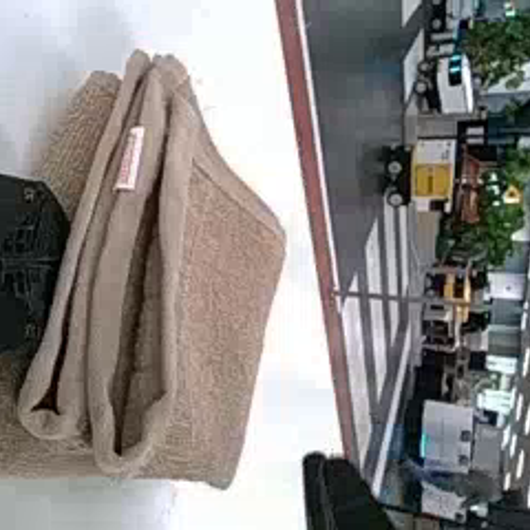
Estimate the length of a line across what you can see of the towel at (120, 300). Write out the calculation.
Actual size ≈ 20.0 cm
Endpoints: (82, 474), (174, 60)
Apparent size = √((174 − 82)² + (474 − 60)²) = 424 px
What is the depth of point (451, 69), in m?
6.632
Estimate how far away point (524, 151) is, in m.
6.840
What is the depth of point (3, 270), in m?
0.169
